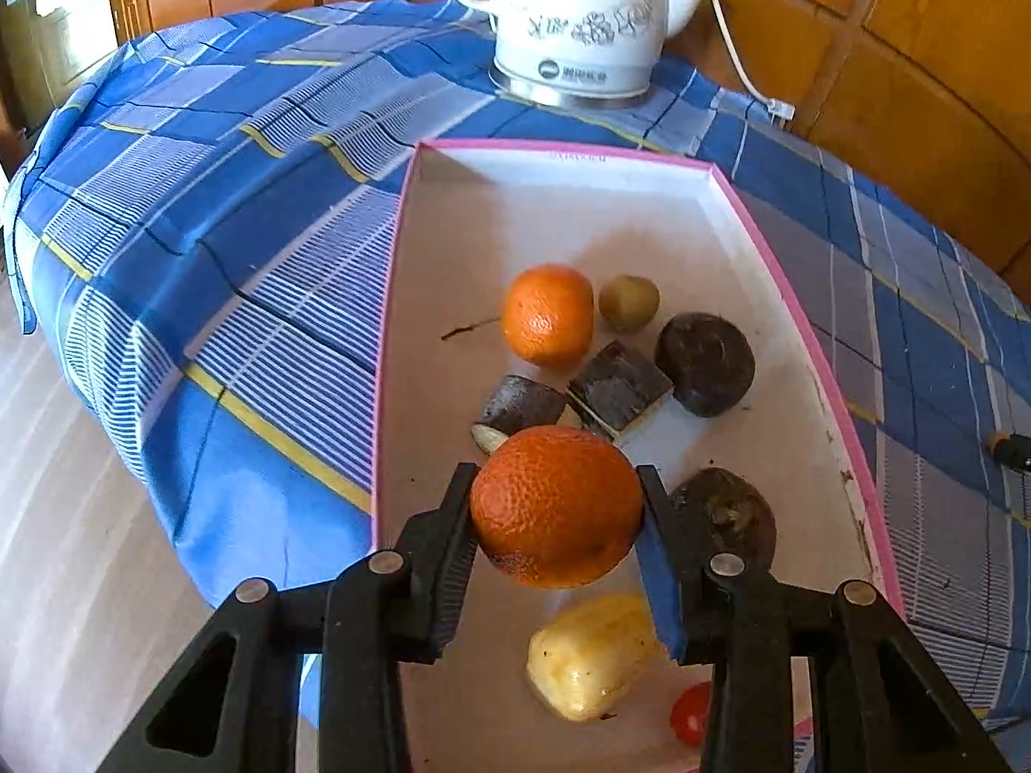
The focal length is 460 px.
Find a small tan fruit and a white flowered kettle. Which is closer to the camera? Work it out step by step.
Small tan fruit: at (629, 299), depth: about 19.5 cm
White flowered kettle: at (588, 7), depth: about 27.3 cm
Depths: 19.5 < 27.3
Answer: small tan fruit
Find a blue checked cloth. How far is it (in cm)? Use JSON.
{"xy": [250, 379], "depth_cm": 16.5}
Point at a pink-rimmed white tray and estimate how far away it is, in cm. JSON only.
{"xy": [485, 208], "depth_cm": 24.5}
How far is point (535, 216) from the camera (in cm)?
24.8
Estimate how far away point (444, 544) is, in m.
0.083
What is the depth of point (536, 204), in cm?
25.4
